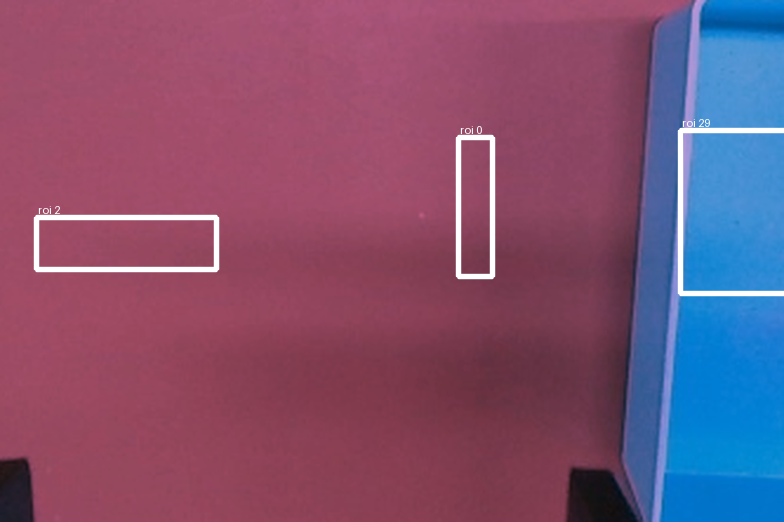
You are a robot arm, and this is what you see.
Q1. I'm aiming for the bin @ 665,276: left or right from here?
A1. Right

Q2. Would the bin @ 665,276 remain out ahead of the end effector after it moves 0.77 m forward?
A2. No

